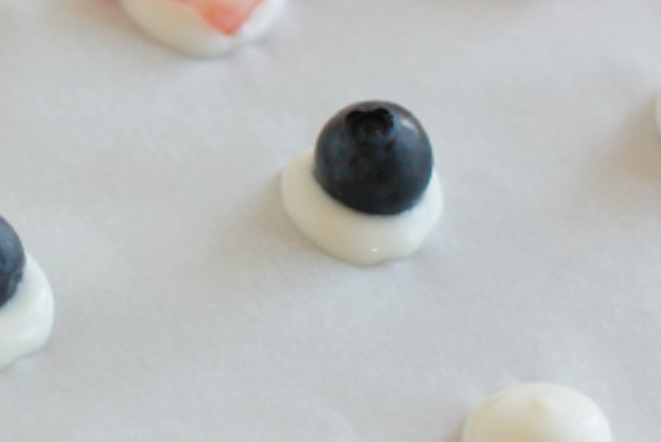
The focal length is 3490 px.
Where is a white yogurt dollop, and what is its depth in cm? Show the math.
Location: (191, 22)
Edges: (124, 10), (271, 27)
Apparent span = sqrt((271 - 124)^2 + (27 - 10)^2) = 148 px
Real span: about 1.8 cm
Depth = focal length * real span / apparent span = 3490 * 1.8 / 148 = 42.4 cm
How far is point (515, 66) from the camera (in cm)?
42.7
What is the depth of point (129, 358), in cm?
39.4
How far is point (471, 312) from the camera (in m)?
0.40
